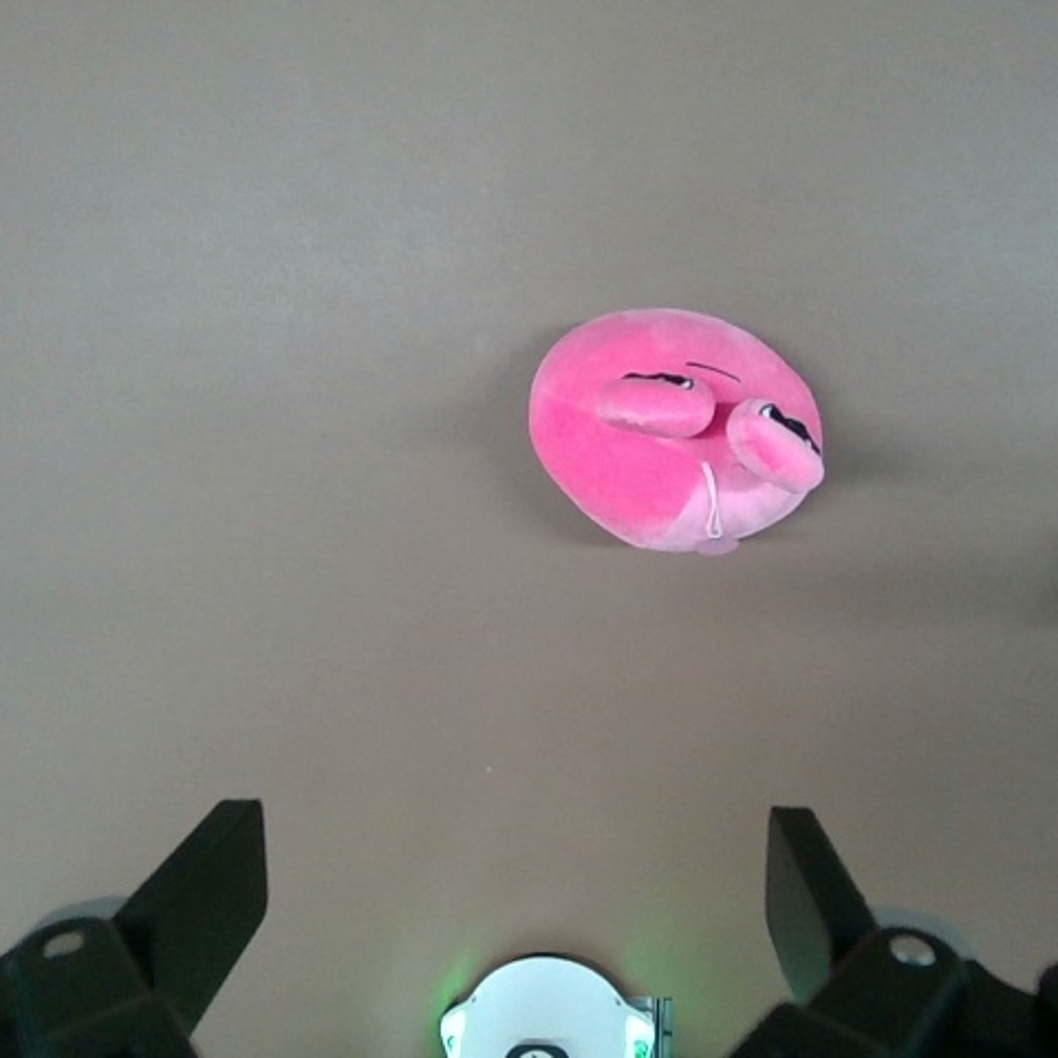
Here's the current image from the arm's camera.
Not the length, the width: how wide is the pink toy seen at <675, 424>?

16.8 centimetres

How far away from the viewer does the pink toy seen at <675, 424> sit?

Around 43.2 centimetres.

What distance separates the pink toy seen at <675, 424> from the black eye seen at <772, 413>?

Approximately 6.0 centimetres.

